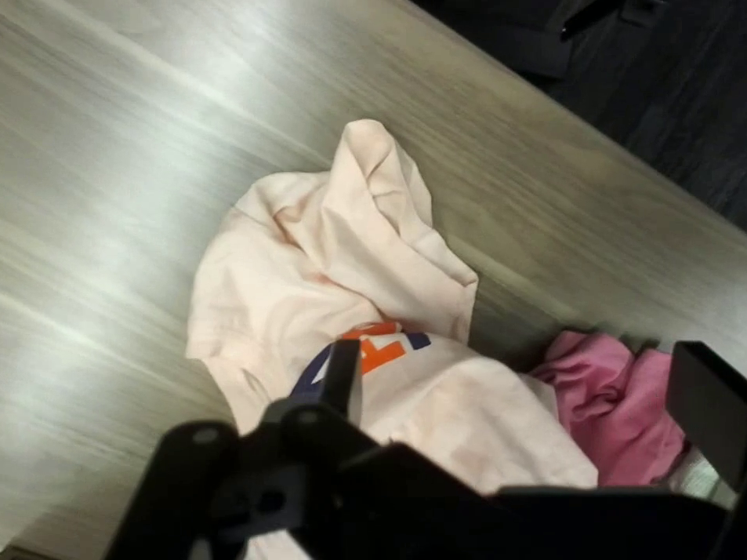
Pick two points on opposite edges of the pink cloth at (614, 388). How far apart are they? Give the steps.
Physical size ≈ 11.2 cm
Edges: (581, 332), (667, 475)
Size in pixels = √((667 - 581)² + (475 - 332)²) = 167 px
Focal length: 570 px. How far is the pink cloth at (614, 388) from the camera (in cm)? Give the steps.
Depth = focal length · physical size / size in pixels = 570 · 11.2 / 167 = 38.2 cm
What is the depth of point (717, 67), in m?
1.132
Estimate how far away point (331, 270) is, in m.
0.347
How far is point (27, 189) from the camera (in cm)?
34.6
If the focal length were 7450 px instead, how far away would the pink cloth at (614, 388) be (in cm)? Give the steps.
Depth = focal length · physical size / size in pixels = 7450 · 11.2 / 167 = 499.6 cm
